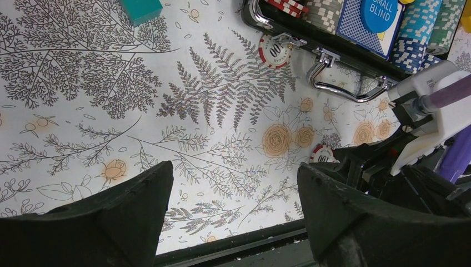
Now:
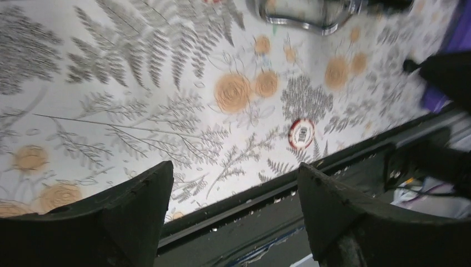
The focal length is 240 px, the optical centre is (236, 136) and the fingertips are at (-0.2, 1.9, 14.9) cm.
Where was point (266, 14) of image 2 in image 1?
[314, 80]
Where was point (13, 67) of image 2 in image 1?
[123, 98]
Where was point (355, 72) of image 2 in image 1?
[380, 136]
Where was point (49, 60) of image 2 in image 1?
[148, 96]
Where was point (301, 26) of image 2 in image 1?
[340, 94]
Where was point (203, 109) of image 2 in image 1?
[251, 150]
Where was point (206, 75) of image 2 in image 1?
[259, 123]
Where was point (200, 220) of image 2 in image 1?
[226, 247]
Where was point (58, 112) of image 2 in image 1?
[143, 137]
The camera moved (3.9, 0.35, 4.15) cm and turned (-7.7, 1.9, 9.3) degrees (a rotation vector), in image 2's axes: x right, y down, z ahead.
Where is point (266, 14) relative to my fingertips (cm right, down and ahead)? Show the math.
In image 1: (314, 80)
Lens distortion: small
Without the rotation = (314, 80) rotated by (7.7, -1.9, -9.3) degrees = (296, 34)
Disparity in x = 296 - 266 = 30 px
Pixels from centre = 296 - 236 = 60 px
Depth = (focal length * move right - pixels from centre * move ahead) / disparity = (240 * 3.9 - 60 * 4.15) / 30 = (936 - 249) / 30 = 687 / 30 = 22.9 cm
Right of the camera = (x - centre x) * depth / focal length = (266 - 236) * 22.9 / 240 = 2.9 cm
Down from the camera = (y - centre y) * depth / focal length = (14 - 136) * 22.9 / 240 = -11.6 cm
From the fingertips = (right, down, depth) - fingertips = (2.9, -11.6, 22.9) - (-0.2, 1.9, 14.9) = (3.1, -13.5, 8.0) cm
If I closed now, would that point be between the fingertips? no
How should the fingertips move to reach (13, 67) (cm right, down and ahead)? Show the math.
In image 1: (123, 98)
Lens distortion: small
Without the rotation = (123, 98) rotated by (7.7, -1.9, -9.3) degrees = (102, 84)
Disparity in x = 102 - 13 = 89 px
Pixels from centre = 102 - 236 = -134 px
Depth = (focal length * move right - pixels from centre * move ahead) / disparity = (240 * 3.9 - (-134) * 4.15) / 89 = (936 - (-556.1)) / 89 = 1492.1 / 89 = 16.8 cm
Right of the camera: about -15.9 cm
Down from the camera: about -4.9 cm
From the fingertips = (right, down, depth) - fingertips = (-15.9, -4.9, 16.8) - (-0.2, 1.9, 14.9) = (-15.7, -6.8, 1.9) cm
If I closed now, would that point be between the fingertips? no
